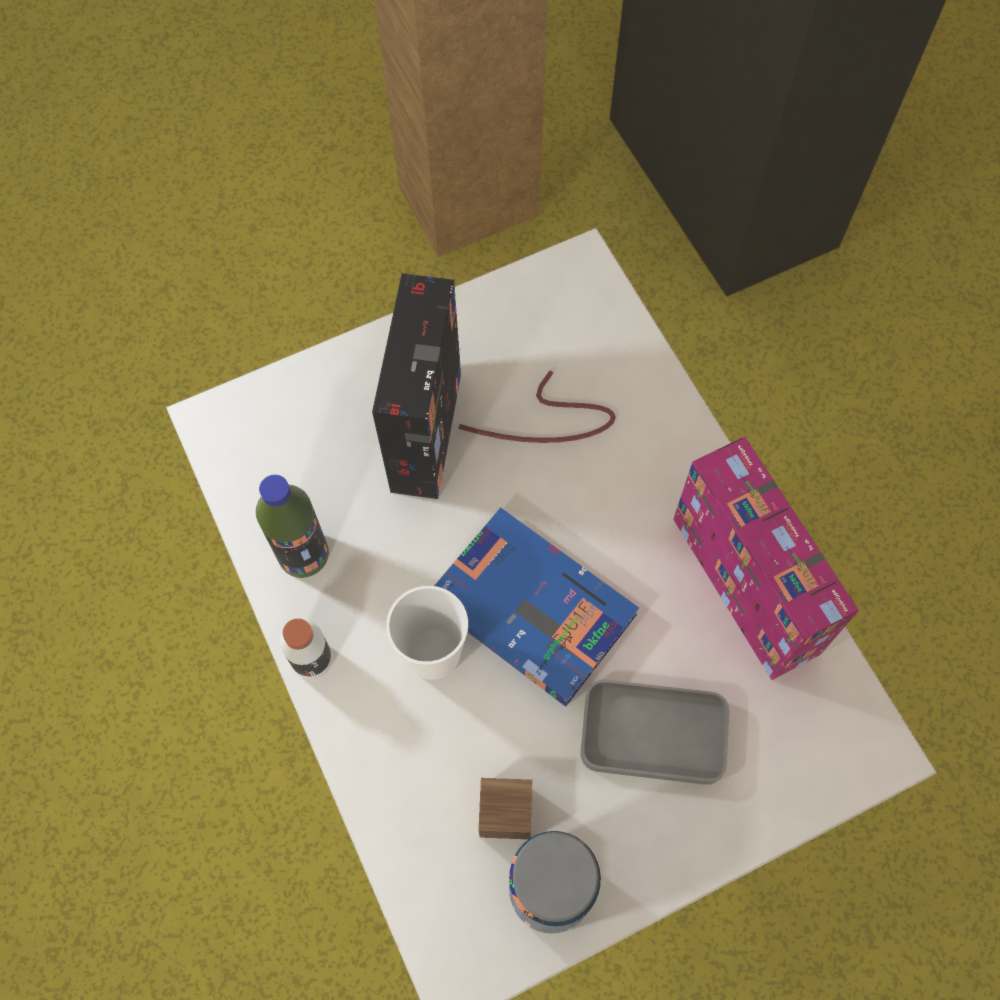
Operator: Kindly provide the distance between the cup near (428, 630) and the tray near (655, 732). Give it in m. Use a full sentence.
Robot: distance from the cup near (428, 630) to the tray near (655, 732) is roughly 0.27 metres
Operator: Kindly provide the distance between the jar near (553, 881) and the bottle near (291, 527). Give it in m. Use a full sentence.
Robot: distance from the jar near (553, 881) to the bottle near (291, 527) is roughly 0.44 metres
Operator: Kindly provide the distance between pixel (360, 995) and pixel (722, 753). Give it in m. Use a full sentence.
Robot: distance from pixel (360, 995) to pixel (722, 753) is roughly 1.07 metres
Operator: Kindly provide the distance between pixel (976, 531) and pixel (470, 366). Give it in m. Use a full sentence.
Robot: distance from pixel (976, 531) to pixel (470, 366) is roughly 1.34 metres
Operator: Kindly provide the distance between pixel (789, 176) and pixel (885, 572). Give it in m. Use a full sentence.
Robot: distance from pixel (789, 176) to pixel (885, 572) is roughly 0.78 metres
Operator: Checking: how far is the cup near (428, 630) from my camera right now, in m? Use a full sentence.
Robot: Relative to the camera, the cup near (428, 630) sits at a depth of 1.36 metres.
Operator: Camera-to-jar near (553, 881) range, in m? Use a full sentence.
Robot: The range from the camera to the jar near (553, 881) is 1.13 metres.
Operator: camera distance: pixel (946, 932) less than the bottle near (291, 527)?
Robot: no
